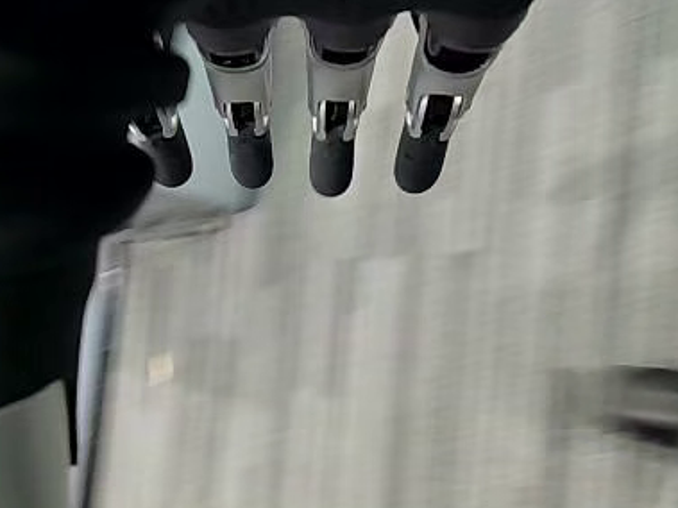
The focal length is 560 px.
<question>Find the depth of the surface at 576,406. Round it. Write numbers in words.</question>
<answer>twenty-five inches</answer>
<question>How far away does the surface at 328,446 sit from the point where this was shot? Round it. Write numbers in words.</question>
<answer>thirty-five inches</answer>
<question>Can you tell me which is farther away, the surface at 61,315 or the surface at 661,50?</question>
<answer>the surface at 661,50</answer>
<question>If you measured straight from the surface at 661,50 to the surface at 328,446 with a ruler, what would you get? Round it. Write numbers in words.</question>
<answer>twenty-six inches</answer>
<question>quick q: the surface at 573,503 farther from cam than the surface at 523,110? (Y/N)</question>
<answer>N</answer>
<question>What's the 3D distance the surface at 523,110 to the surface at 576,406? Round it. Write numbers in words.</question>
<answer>fourteen inches</answer>
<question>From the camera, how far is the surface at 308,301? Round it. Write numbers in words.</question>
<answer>thirty-eight inches</answer>
